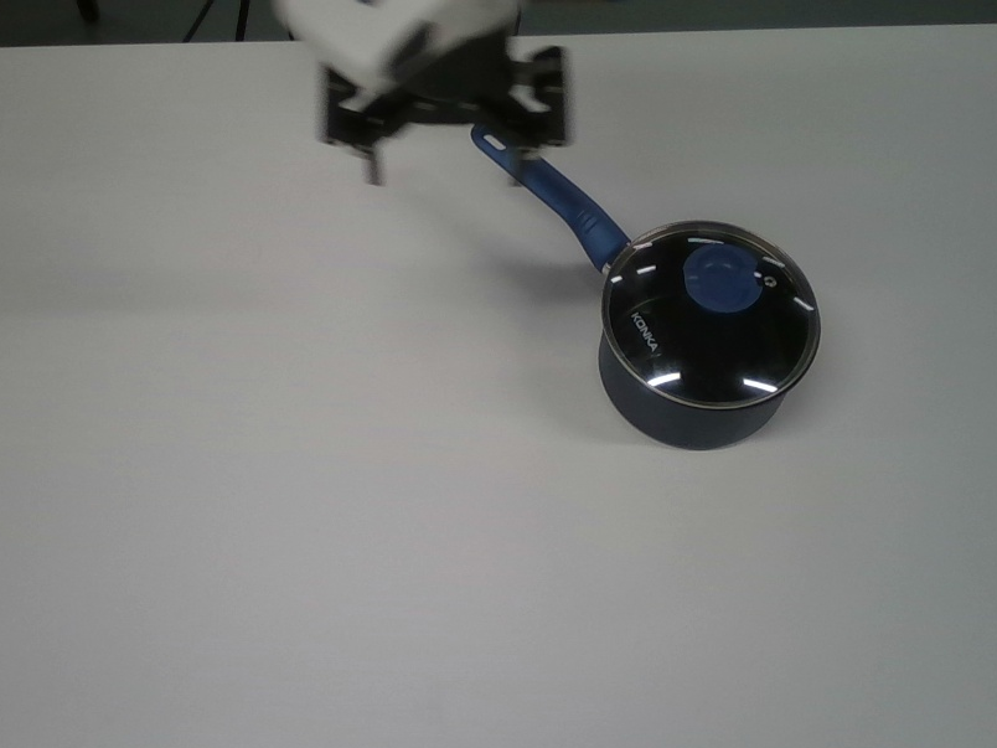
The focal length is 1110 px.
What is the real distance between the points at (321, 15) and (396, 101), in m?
0.12
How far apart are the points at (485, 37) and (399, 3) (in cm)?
6.9
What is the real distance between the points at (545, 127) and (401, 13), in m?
0.17
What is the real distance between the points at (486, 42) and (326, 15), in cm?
9.4
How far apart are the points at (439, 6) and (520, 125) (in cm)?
16.6
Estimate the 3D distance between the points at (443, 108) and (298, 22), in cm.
13.9
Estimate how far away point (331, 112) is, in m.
0.65
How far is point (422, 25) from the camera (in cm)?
52.6
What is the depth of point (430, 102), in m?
0.64
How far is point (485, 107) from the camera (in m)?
0.64
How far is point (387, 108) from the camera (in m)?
0.67
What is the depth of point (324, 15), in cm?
52.0
